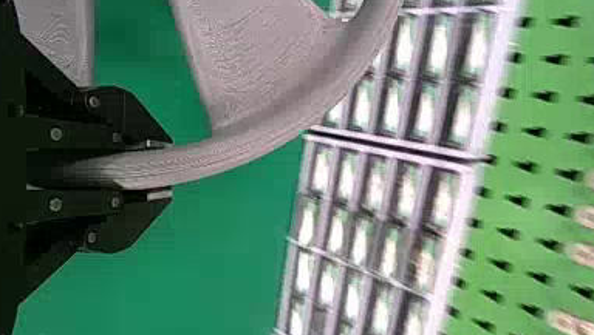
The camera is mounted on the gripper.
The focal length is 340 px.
What's the z-distance of the spot at column 167, row 277 from the camera?
Options: 1.442 m | 0.178 m | 0.358 m | 0.719 m
=> 0.358 m
How far is the wheel at column 248, row 139 from where the picture was taken?
Options: 0.136 m | 0.076 m | 0.242 m
=> 0.136 m
Which is further off, the spot at column 283, row 131 or the spot at column 361, row 164?
Options: the spot at column 361, row 164 | the spot at column 283, row 131
=> the spot at column 361, row 164
